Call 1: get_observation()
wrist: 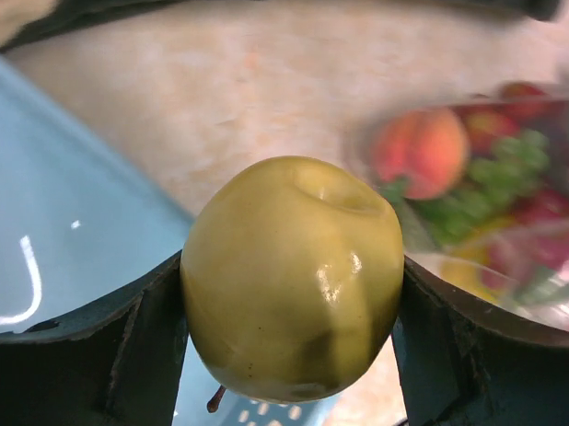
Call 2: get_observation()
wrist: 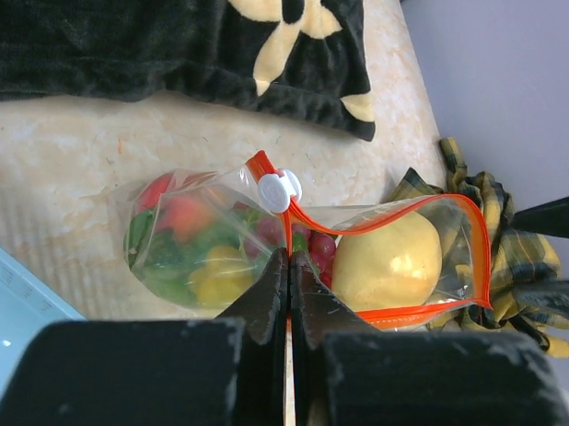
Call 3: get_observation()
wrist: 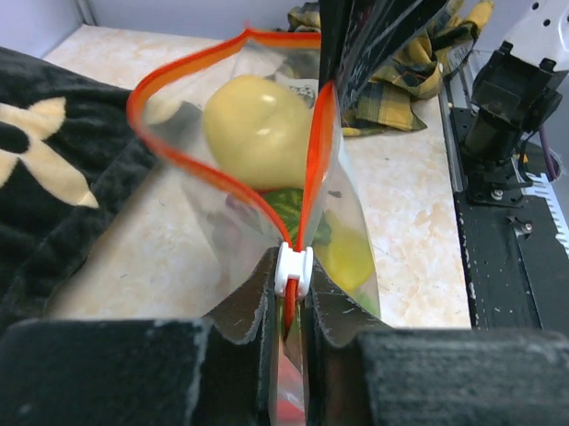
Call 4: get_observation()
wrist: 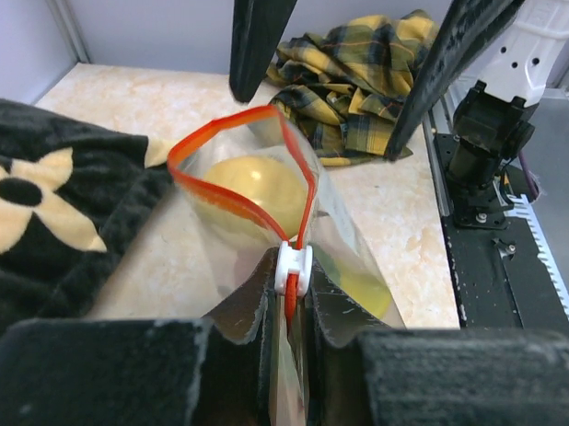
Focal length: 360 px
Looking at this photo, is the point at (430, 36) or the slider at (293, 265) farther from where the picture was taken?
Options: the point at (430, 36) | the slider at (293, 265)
the point at (430, 36)
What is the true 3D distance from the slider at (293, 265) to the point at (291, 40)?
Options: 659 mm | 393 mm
659 mm
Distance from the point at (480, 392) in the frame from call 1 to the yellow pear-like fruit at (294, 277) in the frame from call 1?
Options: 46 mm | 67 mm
46 mm
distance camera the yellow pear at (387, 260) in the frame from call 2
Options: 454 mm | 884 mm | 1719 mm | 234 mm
234 mm
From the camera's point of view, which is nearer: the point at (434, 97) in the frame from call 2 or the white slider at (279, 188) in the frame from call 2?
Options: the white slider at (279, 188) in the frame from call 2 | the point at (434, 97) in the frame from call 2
the white slider at (279, 188) in the frame from call 2
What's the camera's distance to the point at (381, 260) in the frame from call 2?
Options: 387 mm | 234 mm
234 mm
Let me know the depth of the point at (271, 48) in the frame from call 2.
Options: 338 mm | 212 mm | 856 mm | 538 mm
338 mm
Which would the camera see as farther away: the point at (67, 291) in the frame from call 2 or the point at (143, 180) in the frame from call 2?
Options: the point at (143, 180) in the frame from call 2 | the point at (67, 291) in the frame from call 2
the point at (143, 180) in the frame from call 2
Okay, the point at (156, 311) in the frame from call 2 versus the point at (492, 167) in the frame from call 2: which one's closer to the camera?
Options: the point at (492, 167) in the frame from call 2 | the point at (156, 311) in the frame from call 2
the point at (156, 311) in the frame from call 2
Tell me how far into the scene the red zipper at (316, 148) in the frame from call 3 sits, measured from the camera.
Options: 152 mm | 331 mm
152 mm
